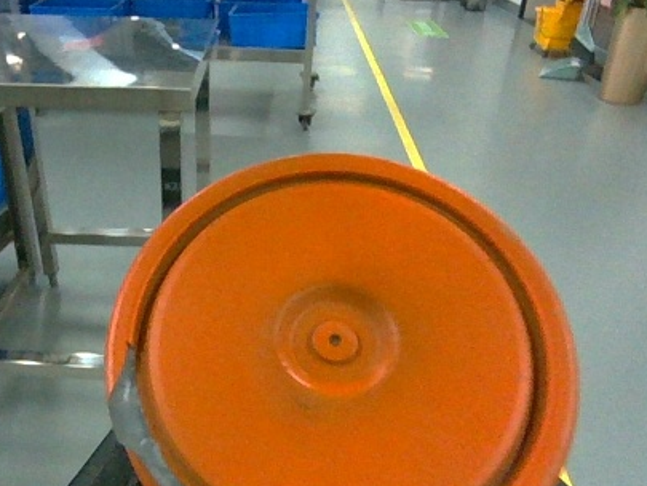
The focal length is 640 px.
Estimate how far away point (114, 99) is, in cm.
103.6
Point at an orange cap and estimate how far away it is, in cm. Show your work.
Pixel: (341, 344)
Endpoints: (107, 375), (575, 375)
Apparent size = 575 - 107 = 468 px
Actual size ≈ 4.8 cm
Depth = focal length × actual size / apparent size = 640 × 4.8 / 468 = 6.6 cm
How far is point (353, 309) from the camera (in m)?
0.068
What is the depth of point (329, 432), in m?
0.066
